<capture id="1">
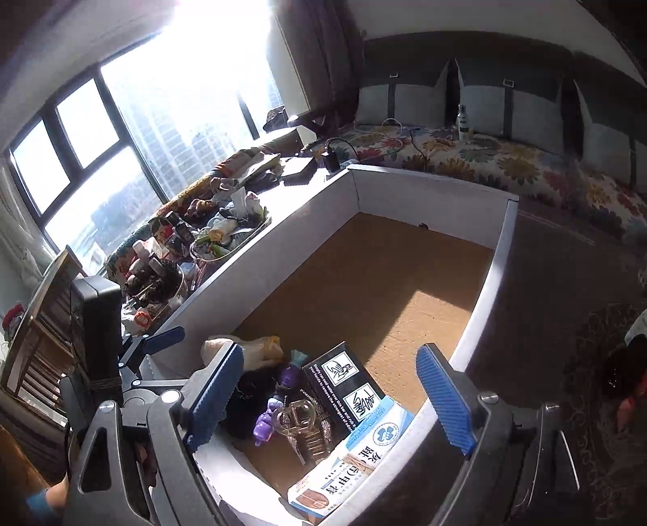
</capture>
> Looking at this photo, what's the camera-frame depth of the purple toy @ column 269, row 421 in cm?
About 22 centimetres.
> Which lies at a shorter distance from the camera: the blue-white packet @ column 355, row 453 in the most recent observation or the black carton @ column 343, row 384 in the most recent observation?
Looks like the blue-white packet.
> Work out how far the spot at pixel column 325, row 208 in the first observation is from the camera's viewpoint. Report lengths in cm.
Close to 42 centimetres.
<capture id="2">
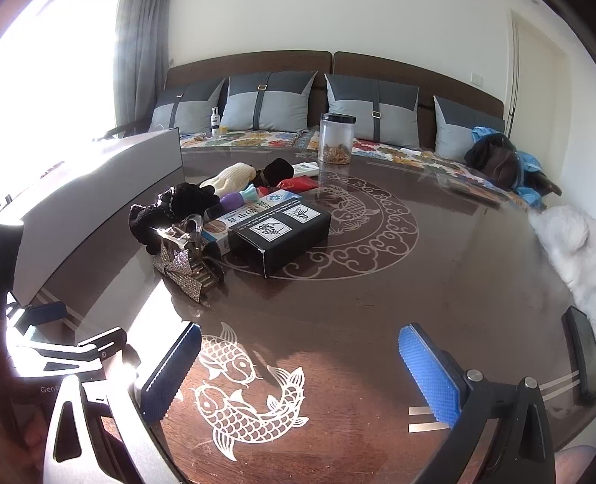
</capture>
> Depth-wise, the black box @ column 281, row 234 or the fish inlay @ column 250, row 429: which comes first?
The fish inlay is nearer the lens.
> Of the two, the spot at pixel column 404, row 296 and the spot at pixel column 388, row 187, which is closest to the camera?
The spot at pixel column 404, row 296 is in front.
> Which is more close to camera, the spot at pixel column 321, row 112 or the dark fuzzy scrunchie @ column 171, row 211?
The dark fuzzy scrunchie @ column 171, row 211 is nearer.
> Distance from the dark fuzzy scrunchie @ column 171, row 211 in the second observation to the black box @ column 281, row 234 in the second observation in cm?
About 11 centimetres apart.
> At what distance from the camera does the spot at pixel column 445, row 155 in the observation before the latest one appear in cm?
Its depth is about 75 centimetres.
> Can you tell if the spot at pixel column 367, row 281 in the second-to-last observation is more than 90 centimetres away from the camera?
No
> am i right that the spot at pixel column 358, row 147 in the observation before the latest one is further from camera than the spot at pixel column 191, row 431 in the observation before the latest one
Yes
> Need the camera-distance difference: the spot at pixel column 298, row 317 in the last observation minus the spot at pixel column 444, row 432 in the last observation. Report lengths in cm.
Just about 9 centimetres.
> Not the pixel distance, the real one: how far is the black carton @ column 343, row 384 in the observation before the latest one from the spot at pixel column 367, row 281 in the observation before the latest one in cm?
I'd say 17 centimetres.
